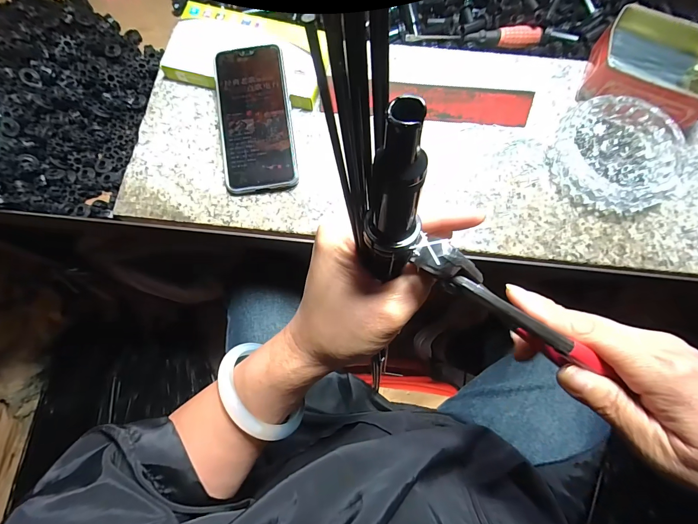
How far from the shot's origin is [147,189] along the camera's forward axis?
34.8 cm

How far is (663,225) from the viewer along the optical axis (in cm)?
34.4

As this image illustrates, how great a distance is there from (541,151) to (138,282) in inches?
29.84

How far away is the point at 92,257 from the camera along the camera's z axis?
61.1 centimetres

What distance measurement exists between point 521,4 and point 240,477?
582 mm

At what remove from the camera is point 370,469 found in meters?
0.218

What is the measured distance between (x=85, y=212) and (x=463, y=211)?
0.404 meters

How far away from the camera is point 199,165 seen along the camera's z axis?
358 mm

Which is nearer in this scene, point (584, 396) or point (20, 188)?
point (584, 396)

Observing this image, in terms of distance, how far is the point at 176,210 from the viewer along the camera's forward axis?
1.120ft

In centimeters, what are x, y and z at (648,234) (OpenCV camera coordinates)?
(30.8, -2.9, 34.3)

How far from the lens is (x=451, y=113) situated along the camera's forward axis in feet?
1.224

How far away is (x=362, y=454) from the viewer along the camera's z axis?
0.233 metres

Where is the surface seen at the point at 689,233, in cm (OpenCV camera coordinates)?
(34.9, -2.9, 34.2)

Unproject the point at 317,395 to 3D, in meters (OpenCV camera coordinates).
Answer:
(-0.042, 0.178, 0.437)

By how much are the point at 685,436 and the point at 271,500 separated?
0.664 feet

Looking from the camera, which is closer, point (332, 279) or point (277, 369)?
point (332, 279)

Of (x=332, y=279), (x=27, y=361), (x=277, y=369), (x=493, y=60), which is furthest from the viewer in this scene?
(x=27, y=361)

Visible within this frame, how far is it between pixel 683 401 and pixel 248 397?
0.222m

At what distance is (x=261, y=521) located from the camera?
162mm

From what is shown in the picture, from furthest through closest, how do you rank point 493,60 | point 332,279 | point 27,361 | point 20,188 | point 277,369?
1. point 27,361
2. point 493,60
3. point 20,188
4. point 277,369
5. point 332,279

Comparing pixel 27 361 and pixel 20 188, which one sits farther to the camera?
pixel 27 361

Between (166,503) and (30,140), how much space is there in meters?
0.396
